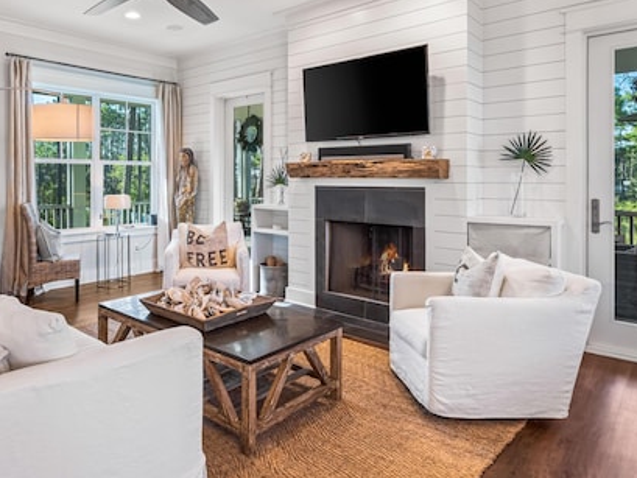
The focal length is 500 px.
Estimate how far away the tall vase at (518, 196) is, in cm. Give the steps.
Edges: (521, 172), (513, 216)
Real size ≈ 32.7 cm
Size in pixels = √((521 - 513)² + (216 - 172)²) = 45 px
Depth = focal length × real size / size in pixels = 500 × 32.7 / 45 = 363.3 cm
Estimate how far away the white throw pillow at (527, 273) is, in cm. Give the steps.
Edges: (497, 272), (563, 274)
Real size ≈ 33.8 cm
Size in pixels = √((563 - 497)² + (274 - 272)²) = 66 px
Depth = focal length × real size / size in pixels = 500 × 33.8 / 66 = 256.1 cm
